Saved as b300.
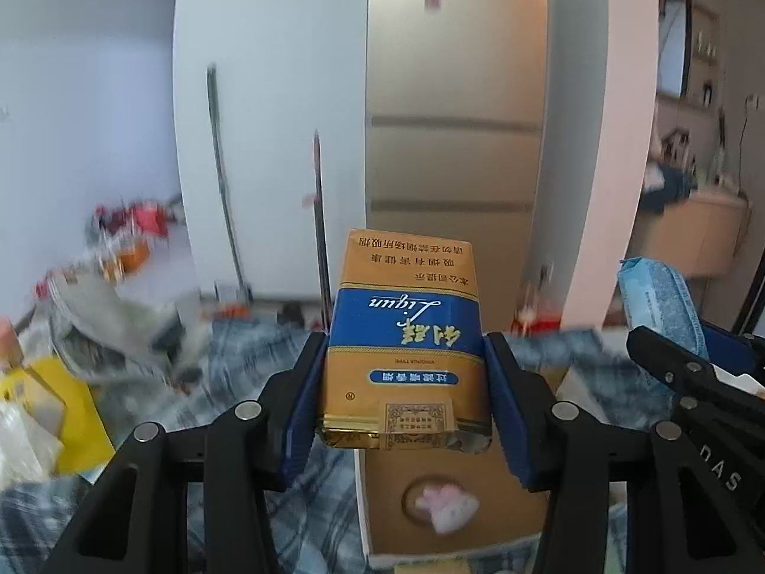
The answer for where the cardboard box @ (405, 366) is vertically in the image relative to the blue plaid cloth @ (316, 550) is up.
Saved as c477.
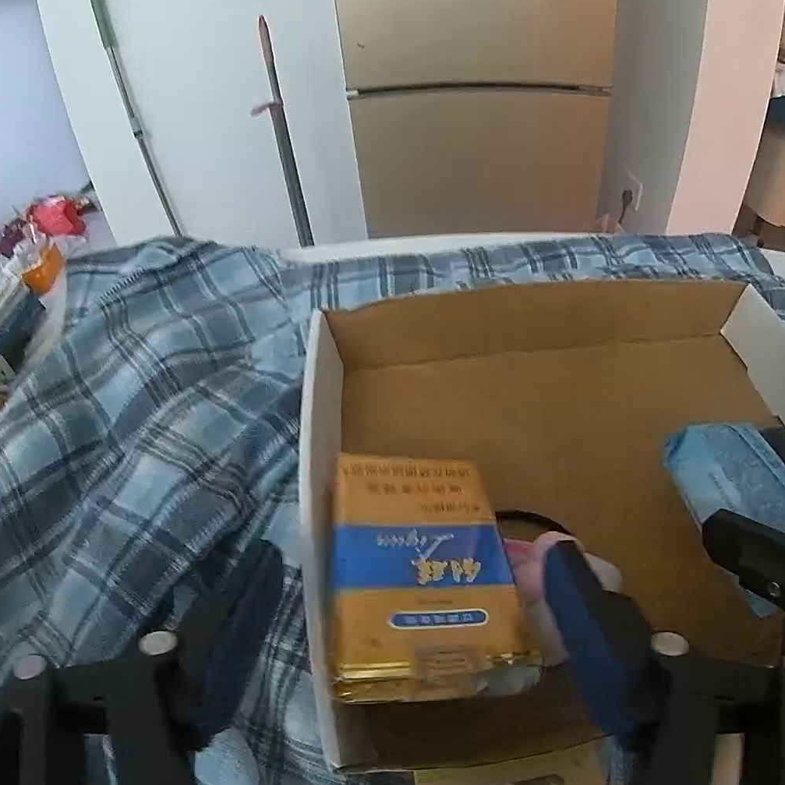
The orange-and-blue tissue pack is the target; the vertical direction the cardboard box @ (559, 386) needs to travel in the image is down.
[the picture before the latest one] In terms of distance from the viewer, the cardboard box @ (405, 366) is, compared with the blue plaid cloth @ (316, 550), closer.
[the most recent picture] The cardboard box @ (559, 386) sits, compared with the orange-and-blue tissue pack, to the right in the photo.
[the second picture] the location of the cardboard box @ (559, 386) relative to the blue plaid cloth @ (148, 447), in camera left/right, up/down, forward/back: 7 inches right, 1 inch up and 1 inch forward
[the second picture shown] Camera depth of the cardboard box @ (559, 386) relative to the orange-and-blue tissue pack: farther.
